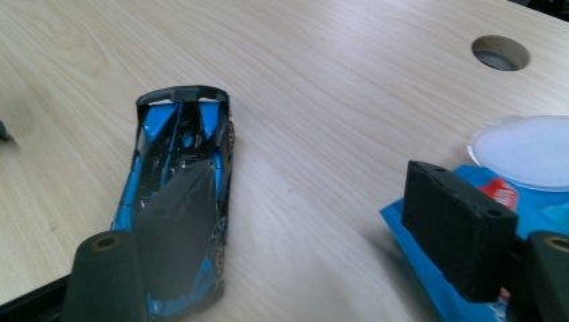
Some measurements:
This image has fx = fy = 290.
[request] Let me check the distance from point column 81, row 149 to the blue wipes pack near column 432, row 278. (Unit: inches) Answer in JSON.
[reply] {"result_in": 10.2}
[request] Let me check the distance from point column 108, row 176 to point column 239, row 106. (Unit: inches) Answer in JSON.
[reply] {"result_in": 4.5}
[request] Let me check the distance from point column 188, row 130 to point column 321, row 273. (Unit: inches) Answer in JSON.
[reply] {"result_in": 4.9}
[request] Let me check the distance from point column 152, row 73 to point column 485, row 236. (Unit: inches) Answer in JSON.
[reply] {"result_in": 11.2}
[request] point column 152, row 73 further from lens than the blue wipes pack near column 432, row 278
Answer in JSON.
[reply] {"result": true}
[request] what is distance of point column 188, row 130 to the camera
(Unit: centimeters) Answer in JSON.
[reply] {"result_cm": 19.7}
